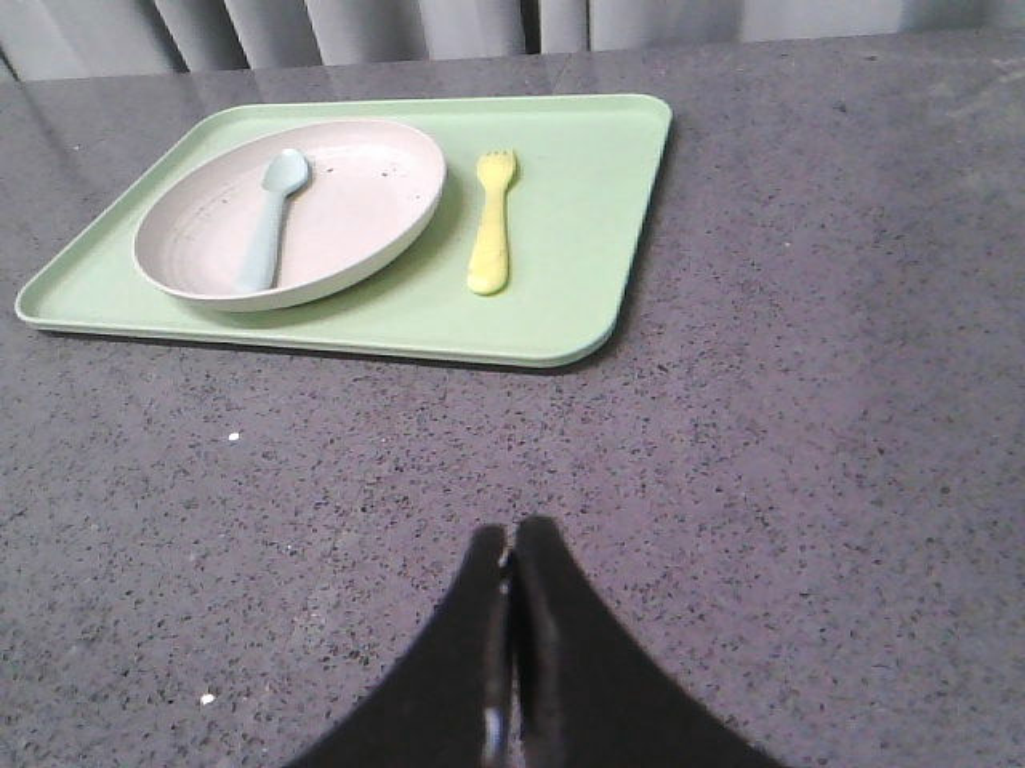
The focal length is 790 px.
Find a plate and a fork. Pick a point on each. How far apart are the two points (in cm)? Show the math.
Plate: pixel (369, 200), depth ≈ 51.3 cm
Fork: pixel (497, 167), depth ≈ 51.1 cm
Gap across the image ≈ 8.6 cm
Depth gap = 51.3 − 51.1 = 0.2 cm
Distance = √(gap across the image² + depth gap²) = √(8.6² + 0.2²) = 8.6 cm
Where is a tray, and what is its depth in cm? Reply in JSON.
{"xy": [588, 151], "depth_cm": 51.8}
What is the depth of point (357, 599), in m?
0.309
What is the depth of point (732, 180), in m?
0.473
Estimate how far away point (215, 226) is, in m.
0.518
